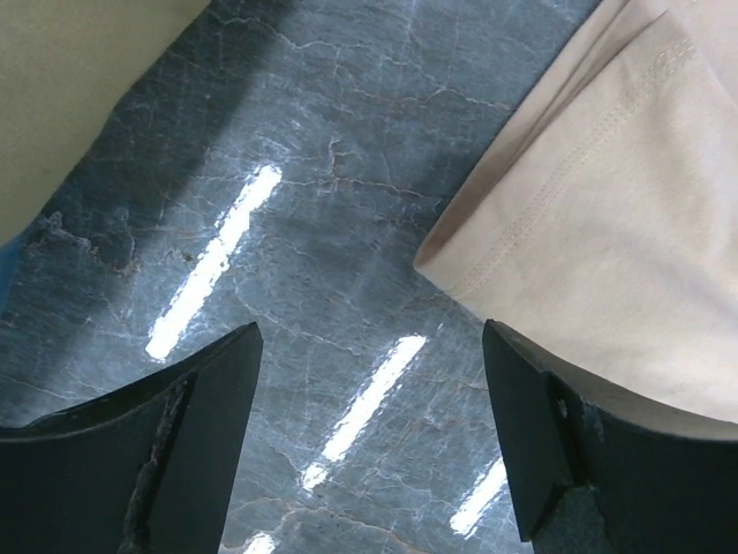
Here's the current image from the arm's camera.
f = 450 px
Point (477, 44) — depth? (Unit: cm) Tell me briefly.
Along the camera's viewing axis, point (477, 44) is 17.7cm out.
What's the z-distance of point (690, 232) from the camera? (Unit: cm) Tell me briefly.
Along the camera's viewing axis, point (690, 232) is 20.1cm out.
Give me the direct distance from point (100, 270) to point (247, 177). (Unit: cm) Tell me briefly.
Between point (100, 270) and point (247, 177), the distance is 7.0cm.
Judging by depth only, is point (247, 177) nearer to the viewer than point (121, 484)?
No.
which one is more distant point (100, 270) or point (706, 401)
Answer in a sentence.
Between point (100, 270) and point (706, 401), the object deeper in the scene is point (706, 401).
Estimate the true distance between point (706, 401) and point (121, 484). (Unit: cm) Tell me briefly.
Measured point to point, point (706, 401) and point (121, 484) are 25.2cm apart.
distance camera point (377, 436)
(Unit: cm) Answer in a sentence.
The distance between the camera and point (377, 436) comes out to 20.7cm.
